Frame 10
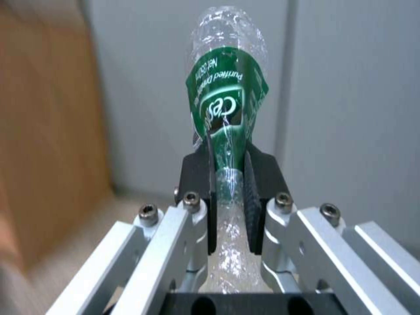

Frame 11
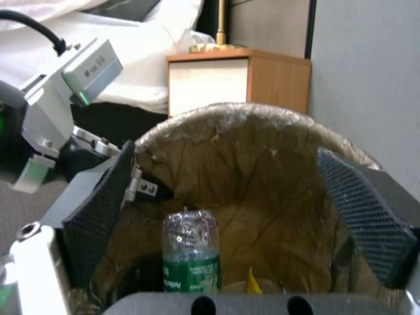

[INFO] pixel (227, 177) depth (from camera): 24.4 centimeters
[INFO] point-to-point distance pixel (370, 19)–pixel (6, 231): 107.8 centimeters
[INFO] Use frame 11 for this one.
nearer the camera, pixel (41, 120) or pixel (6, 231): pixel (41, 120)
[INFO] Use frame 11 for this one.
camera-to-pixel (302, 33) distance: 68.6 centimeters
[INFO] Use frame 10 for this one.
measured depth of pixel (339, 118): 49.1 centimeters
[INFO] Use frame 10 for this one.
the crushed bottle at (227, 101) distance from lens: 11.6 centimeters
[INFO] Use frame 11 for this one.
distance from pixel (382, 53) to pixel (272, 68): 28.7 centimeters
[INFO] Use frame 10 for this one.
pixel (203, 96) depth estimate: 12.2 centimeters
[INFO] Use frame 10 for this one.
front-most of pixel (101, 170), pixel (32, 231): pixel (32, 231)
